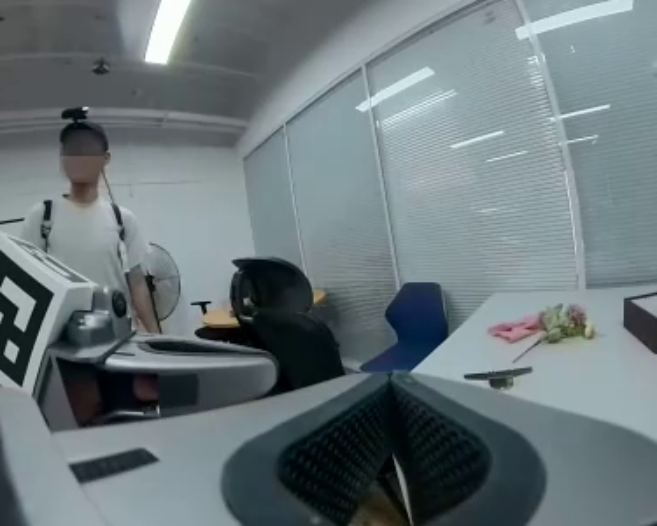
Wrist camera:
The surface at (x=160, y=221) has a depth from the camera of 292 cm.
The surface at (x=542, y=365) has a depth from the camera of 52 cm.
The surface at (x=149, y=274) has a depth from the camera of 265 cm.
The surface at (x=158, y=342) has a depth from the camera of 19 cm.
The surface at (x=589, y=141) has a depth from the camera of 73 cm.
